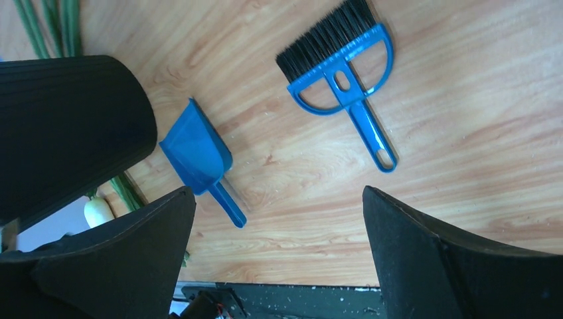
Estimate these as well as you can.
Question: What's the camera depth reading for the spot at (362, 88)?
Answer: The spot at (362, 88) lies at roughly 264 millimeters from the camera.

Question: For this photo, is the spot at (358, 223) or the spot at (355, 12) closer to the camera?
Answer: From the camera's viewpoint, the closer of the spot at (358, 223) and the spot at (355, 12) is the spot at (355, 12).

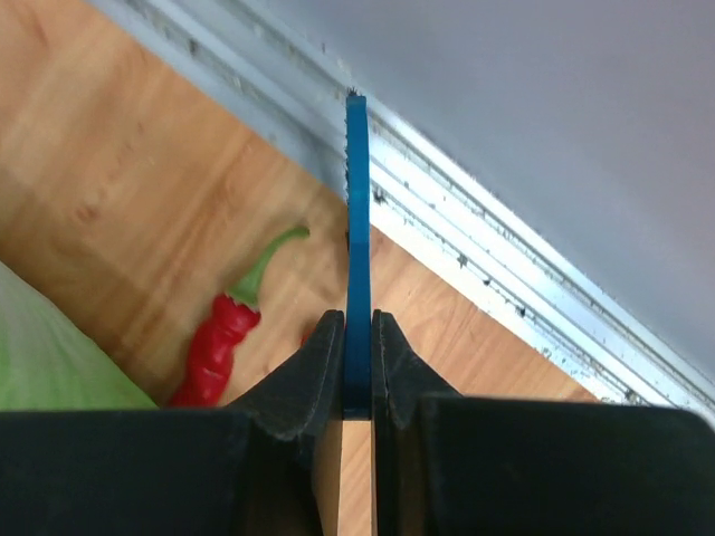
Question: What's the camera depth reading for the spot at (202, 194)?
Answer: The spot at (202, 194) lies at roughly 252 millimeters from the camera.

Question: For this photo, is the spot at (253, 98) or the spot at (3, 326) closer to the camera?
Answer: From the camera's viewpoint, the closer of the spot at (253, 98) and the spot at (3, 326) is the spot at (3, 326).

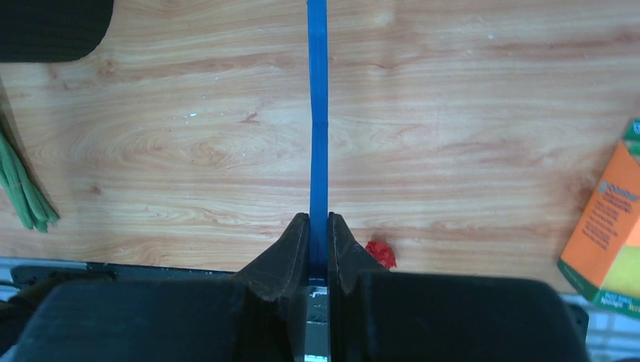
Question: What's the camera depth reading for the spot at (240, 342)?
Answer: The spot at (240, 342) lies at roughly 34 millimeters from the camera.

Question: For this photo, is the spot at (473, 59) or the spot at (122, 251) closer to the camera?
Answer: From the camera's viewpoint, the closer of the spot at (473, 59) and the spot at (122, 251) is the spot at (473, 59).

